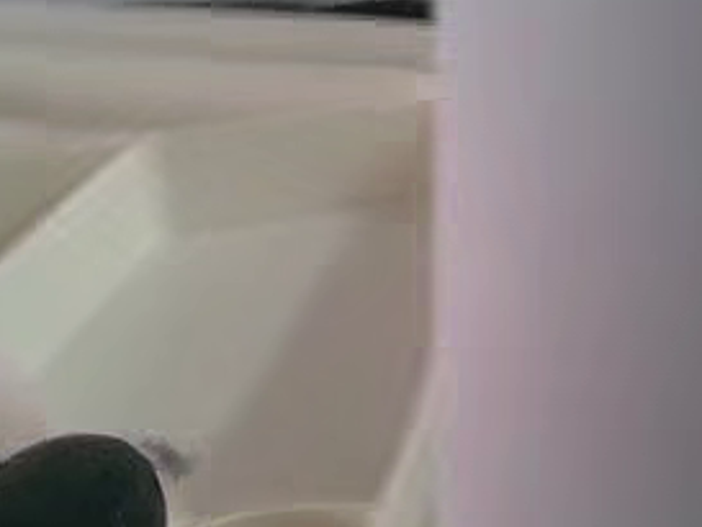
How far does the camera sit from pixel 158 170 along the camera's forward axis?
0.889 ft

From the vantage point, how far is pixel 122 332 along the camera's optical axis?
0.704ft

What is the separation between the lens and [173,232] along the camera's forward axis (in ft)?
0.83

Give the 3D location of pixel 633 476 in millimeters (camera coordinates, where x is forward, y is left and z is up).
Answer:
(45, -13, -9)

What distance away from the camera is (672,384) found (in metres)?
0.04

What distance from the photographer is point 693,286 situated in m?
0.04

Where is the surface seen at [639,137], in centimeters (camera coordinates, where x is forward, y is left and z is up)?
(3.9, -1.1, 0.5)

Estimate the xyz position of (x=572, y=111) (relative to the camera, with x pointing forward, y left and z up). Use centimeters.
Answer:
(4.0, -0.8, 0.6)

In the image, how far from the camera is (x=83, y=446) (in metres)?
0.09

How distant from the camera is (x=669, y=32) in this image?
3.7 cm

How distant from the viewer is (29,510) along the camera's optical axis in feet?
0.25

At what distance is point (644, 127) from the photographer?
0.04 meters
